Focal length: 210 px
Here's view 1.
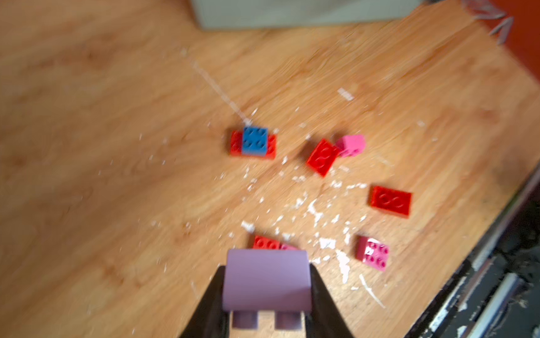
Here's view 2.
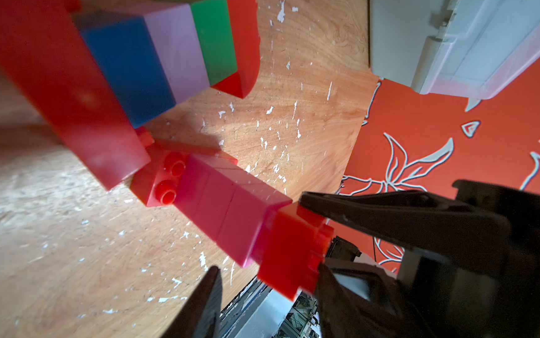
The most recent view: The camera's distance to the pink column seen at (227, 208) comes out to 4.0 inches.
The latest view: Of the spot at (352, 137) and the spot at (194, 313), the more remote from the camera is the spot at (352, 137).
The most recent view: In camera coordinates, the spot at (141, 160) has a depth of 3.1 inches.
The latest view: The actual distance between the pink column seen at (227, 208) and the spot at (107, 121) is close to 2.3 inches.
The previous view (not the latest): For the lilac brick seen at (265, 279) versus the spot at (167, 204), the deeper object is the spot at (167, 204).
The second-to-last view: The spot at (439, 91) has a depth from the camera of 15.1 inches.
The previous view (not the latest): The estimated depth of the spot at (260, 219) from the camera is 11.3 inches.
